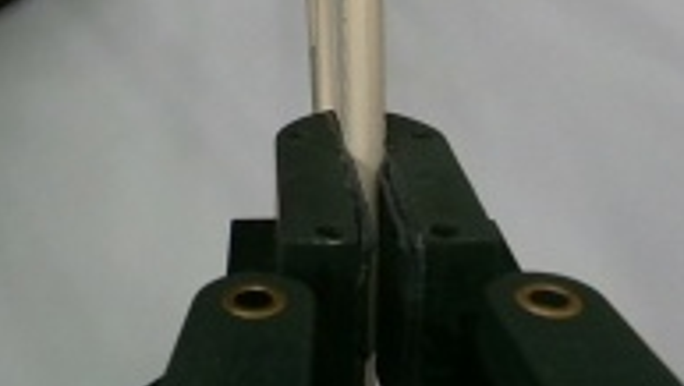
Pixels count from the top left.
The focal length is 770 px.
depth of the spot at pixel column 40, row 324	25.6 cm
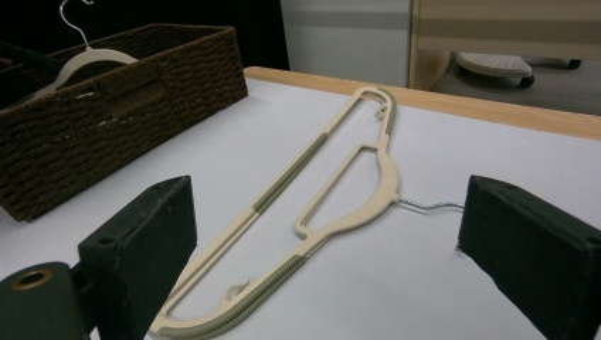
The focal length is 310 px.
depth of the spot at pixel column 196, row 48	45.7 cm
